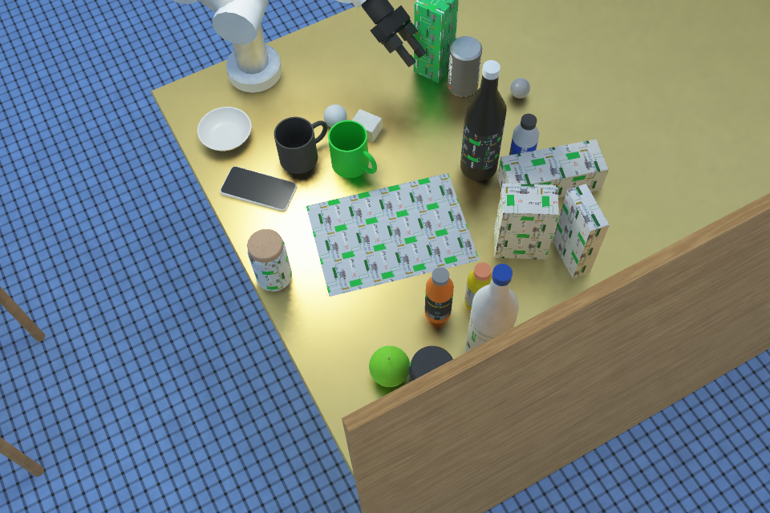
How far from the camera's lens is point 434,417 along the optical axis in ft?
3.903

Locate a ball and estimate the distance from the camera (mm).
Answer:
(520,87), 1801 mm

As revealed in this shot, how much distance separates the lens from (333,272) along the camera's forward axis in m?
1.643

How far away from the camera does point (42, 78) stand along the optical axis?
282.0 centimetres

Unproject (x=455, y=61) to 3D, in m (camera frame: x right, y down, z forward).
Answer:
(0.145, -0.399, 1.749)

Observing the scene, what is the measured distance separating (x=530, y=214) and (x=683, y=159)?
450 mm

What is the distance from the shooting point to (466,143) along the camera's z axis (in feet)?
5.433

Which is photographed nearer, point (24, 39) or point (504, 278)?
point (504, 278)

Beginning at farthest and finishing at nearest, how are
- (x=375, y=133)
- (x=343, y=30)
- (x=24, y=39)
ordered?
(x=24, y=39) → (x=343, y=30) → (x=375, y=133)

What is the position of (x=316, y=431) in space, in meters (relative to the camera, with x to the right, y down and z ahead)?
(-0.178, 0.456, 2.229)

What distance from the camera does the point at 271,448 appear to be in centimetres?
221.0

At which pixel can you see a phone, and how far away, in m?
(258,188), 1.730 m

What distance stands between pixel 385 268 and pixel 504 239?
0.773ft

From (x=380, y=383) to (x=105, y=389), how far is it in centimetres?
110.0

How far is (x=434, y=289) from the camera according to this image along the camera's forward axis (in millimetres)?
1487

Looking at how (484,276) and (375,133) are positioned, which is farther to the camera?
(375,133)

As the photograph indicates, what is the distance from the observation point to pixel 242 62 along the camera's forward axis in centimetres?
181.1

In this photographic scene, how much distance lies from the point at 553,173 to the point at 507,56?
0.373m

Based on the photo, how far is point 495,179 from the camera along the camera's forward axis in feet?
5.699
